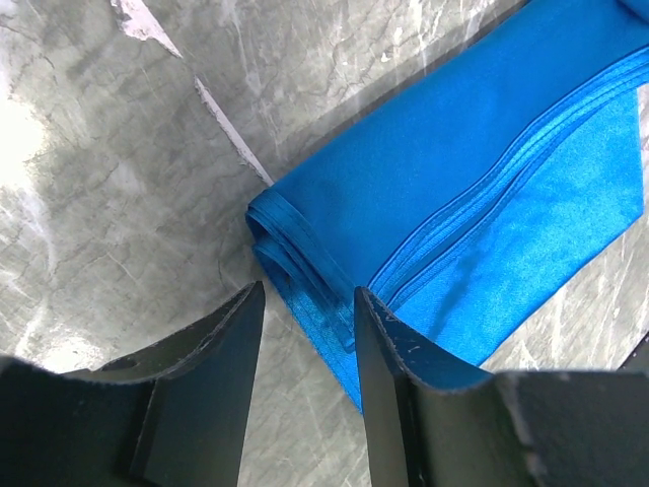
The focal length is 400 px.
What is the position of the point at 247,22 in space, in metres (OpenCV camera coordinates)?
(-0.025, -0.075, 0.132)

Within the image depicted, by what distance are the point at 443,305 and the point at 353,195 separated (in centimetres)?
9.0

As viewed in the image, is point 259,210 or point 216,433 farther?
point 259,210

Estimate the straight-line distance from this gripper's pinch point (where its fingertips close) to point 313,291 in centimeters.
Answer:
0.6

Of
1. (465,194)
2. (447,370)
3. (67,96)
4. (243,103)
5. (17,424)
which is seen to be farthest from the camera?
(465,194)

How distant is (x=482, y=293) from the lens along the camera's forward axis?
0.725 ft

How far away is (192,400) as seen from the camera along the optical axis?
7.2cm

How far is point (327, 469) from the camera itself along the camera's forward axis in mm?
213

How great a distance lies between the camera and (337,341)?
0.583ft

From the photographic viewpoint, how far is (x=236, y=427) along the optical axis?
0.109m

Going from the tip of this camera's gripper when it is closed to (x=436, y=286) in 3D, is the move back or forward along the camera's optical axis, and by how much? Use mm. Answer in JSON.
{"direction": "forward", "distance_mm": 53}

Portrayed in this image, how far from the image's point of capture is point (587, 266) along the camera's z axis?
0.284 meters

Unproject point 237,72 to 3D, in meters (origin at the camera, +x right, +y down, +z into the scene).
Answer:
(-0.029, -0.059, 0.135)

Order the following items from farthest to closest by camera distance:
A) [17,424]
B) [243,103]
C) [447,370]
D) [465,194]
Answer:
[465,194] → [243,103] → [447,370] → [17,424]

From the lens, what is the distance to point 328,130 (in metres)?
0.157

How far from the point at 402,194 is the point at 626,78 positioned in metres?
0.156

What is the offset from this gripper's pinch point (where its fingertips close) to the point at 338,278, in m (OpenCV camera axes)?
(0.012, -0.005, 0.006)

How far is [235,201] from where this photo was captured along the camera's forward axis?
0.147m

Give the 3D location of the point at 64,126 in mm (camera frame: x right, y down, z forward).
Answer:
(-76, -35, 116)

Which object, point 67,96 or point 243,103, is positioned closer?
point 67,96

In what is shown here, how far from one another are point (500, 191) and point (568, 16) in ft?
0.287

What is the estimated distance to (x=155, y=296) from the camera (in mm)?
143

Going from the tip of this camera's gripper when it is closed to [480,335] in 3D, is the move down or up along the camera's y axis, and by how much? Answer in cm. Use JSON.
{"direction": "down", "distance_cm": 3.3}

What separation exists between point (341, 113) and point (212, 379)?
113 mm

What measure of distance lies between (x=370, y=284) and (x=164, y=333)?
0.085 metres

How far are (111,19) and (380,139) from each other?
9.7cm

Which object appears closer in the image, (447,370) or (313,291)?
(447,370)
